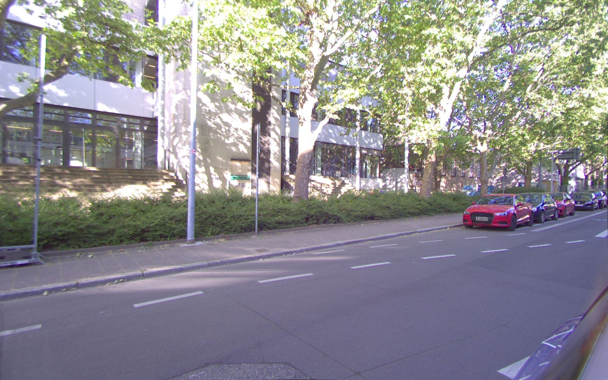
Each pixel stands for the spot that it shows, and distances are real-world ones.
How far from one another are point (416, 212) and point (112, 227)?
1292cm

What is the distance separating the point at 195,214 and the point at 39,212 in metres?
3.47

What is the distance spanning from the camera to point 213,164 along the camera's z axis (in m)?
17.0

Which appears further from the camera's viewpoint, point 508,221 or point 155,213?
point 508,221

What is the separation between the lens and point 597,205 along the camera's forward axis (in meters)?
24.5

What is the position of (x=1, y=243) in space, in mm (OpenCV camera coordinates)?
(-5649, 1042, 5945)

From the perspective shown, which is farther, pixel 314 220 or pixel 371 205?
pixel 371 205

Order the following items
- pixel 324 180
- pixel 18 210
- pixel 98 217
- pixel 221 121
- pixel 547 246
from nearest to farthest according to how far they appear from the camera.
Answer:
pixel 18 210, pixel 98 217, pixel 547 246, pixel 221 121, pixel 324 180

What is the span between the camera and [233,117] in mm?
17771

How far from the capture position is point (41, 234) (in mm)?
6280

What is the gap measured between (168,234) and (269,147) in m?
12.1

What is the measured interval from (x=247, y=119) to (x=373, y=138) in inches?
744

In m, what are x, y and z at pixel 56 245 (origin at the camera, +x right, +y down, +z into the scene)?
(-5.10, 1.19, 6.57)

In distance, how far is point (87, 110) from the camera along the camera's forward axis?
693 inches

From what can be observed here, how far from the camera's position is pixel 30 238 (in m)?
6.18

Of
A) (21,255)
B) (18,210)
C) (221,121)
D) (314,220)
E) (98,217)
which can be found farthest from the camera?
(221,121)

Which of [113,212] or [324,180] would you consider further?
[324,180]

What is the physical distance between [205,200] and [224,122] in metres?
8.48

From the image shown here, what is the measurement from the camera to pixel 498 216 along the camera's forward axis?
39.3ft

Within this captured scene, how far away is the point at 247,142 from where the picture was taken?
1833cm

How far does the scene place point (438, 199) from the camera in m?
17.1

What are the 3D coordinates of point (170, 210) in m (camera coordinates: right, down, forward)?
(-3.50, 0.63, 8.51)

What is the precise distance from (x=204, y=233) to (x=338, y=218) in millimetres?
5386
